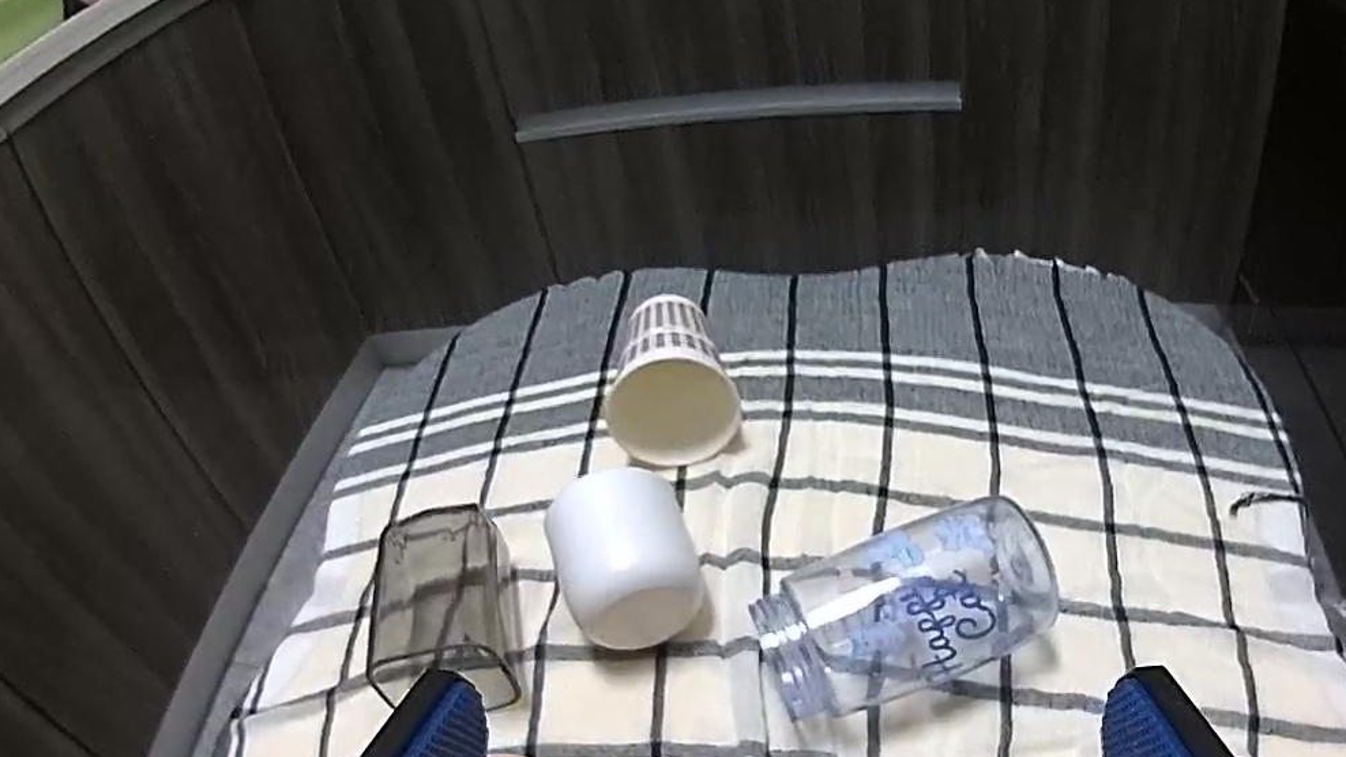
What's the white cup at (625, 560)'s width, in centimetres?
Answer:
6.4 centimetres
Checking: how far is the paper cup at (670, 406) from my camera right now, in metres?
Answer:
0.453 metres
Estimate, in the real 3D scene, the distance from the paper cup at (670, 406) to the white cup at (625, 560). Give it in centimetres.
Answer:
12.0 centimetres
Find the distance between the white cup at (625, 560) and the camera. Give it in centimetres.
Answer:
35.6 centimetres
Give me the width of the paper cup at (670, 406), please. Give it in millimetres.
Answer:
70 millimetres
